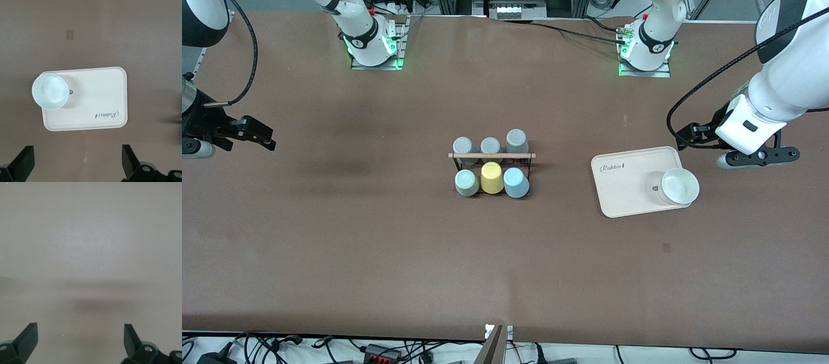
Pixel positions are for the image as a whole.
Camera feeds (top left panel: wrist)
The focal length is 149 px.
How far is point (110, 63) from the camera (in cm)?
51.2
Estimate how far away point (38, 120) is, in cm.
55.6
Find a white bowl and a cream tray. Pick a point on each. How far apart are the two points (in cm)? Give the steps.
White bowl: at (50, 91), depth ≈ 52.1 cm
Cream tray: at (94, 109), depth ≈ 54.2 cm
Gap in the image plane ≈ 16.9 cm
Depth gap = 54.2 - 52.1 = 2.1 cm
Straight-line distance = √(gap in the image plane² + depth gap²) = √(16.9² + 2.1²) = 17.0 cm
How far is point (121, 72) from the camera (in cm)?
51.5
